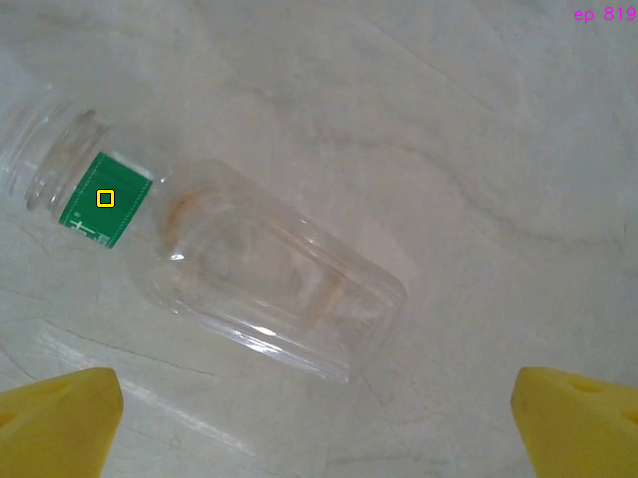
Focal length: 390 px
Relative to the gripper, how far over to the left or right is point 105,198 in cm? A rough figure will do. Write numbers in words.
Left by seven centimetres.
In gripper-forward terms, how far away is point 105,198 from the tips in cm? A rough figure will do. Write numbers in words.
Five centimetres.
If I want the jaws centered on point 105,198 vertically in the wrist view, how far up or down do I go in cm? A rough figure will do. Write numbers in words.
Up by three centimetres.
